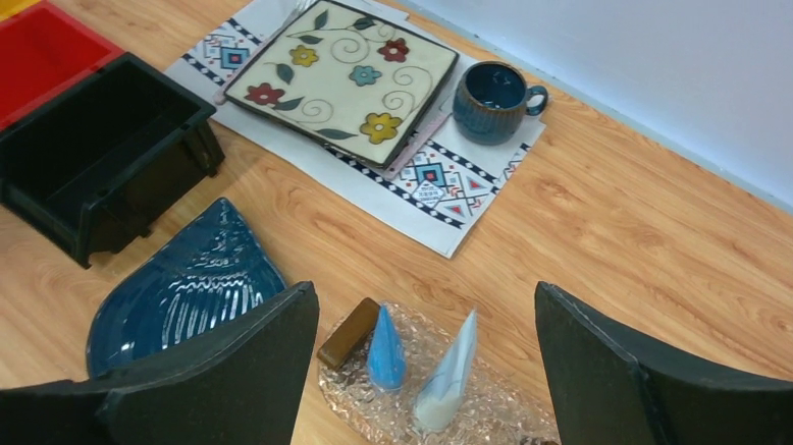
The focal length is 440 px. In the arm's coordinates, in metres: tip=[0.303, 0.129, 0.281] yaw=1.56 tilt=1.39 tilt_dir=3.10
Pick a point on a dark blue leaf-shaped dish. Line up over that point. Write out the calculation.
Dark blue leaf-shaped dish: pixel (183, 295)
Going straight down, the gripper lands at: (392, 381)
Offset right in the image ≈ -0.181 m
Offset up in the image ≈ 0.089 m
Image right, in the arm's axes = (cos(yaw), sin(yaw)) = (cos(1.56), sin(1.56)) = (0.011, 1.000)
Image up, in the arm's axes = (-sin(yaw), cos(yaw)) = (-1.000, 0.011)
Move = offset right × image right + offset up × image up = -0.181 × (0.011, 1.000) + 0.089 × (-1.000, 0.011) = (-0.091, -0.180) m
Goal = tip + move = (0.303, 0.129) + (-0.091, -0.180) = (0.212, -0.051) m
Distance to move = √((-0.091)² + (-0.180)²) = 0.202 m
Lined up to begin with (within 0.02 m)? 0.202 ≥ 0.02, so no
